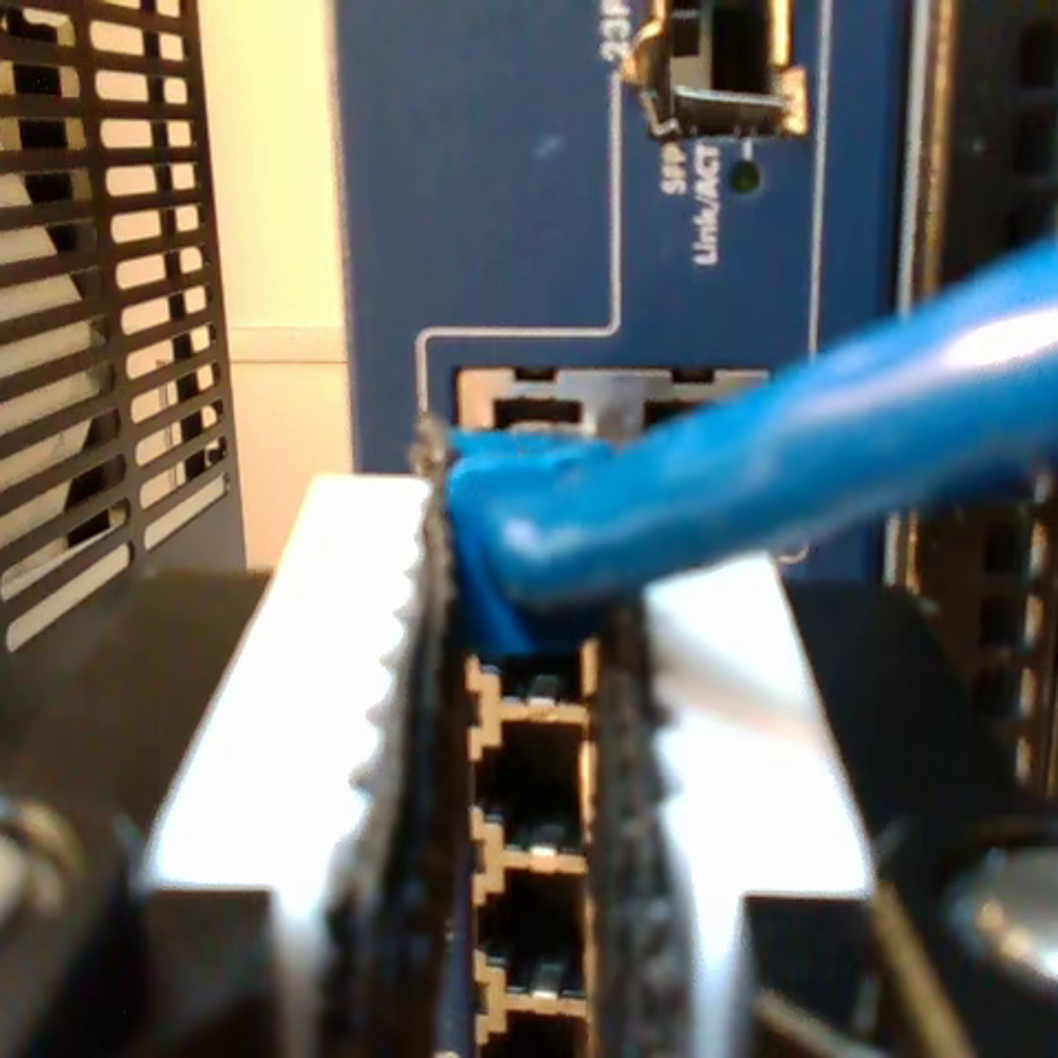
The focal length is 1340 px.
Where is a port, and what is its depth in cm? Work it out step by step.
Location: (710, 67)
Endpoints: (624, 69), (803, 69)
Size in pixels = 803 - 624 = 179 px
Physical size ≈ 1.4 cm
Depth = focal length × physical size / size in pixels = 1340 × 1.4 / 179 = 10.5 cm
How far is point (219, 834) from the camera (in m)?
0.068
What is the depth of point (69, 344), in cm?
40.8
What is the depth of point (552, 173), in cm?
10.9
